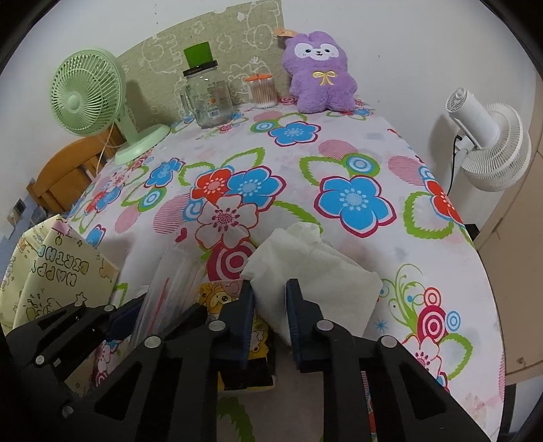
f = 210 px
[request] Distance of the spot at 250,270 from the lens?
[reply] 127 millimetres
[request] Is the distance from the camera to the spot at 229,357 greater than the distance to the spot at 253,262? Reply YES or NO.
[reply] NO
[request] How far off is the spot at 95,275 from whoever took this picture?
[reply] 149 millimetres
[request] Please tell me the depth of the spot at 238,61 as seen from the camera.
[reply] 376 millimetres
[request] what is distance of the spot at 369,183 to the camera
[reply] 203 millimetres
[request] what's the real distance the spot at 253,262 to the spot at 369,183
[reply] 155 millimetres
